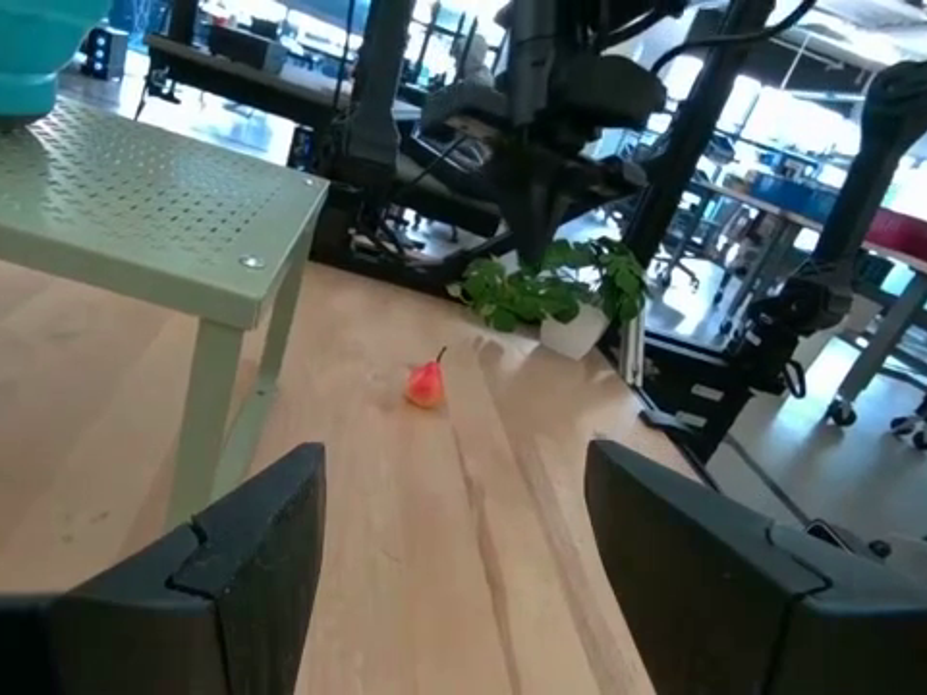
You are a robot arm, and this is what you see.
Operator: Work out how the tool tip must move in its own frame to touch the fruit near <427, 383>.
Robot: Right 0.6 inches, then down 5.4 inches, then forward 14.3 inches
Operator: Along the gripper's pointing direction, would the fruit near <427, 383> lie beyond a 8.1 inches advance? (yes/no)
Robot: Yes
